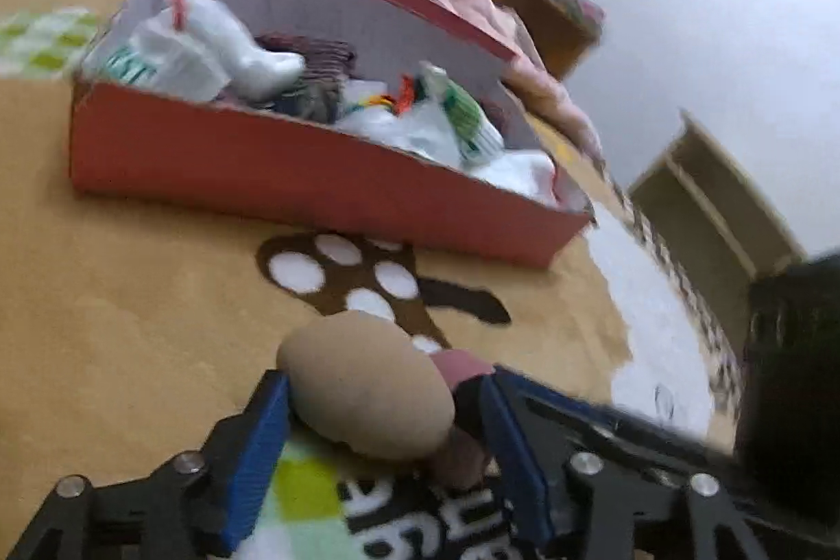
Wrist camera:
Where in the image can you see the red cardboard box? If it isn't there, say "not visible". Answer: (299, 169)
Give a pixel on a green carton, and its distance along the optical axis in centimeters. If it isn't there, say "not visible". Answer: not visible
